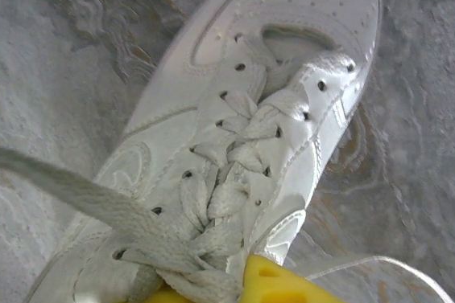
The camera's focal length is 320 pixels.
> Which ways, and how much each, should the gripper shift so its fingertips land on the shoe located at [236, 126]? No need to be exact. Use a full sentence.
The TCP reaches the shoe located at [236, 126] after a tool-frame translation of 3 mm right, 39 mm up and 25 mm forward.
